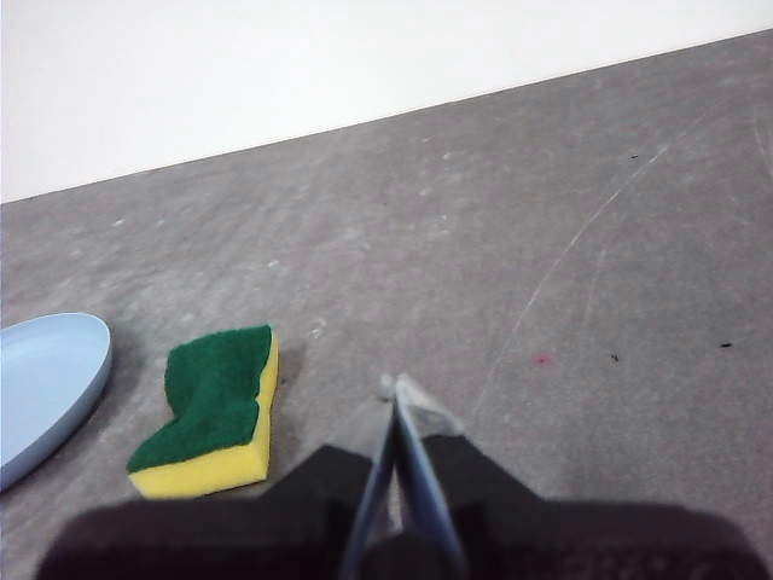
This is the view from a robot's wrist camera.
**Question:** Determine how far the end effector tips are from the plate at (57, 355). Measure in millimeters. Format: JSON
**Answer:** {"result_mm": 399}

**Question:** Determine how far the end effector tips are from the sponge. Measure in millimeters. Format: JSON
**Answer:** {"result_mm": 167}

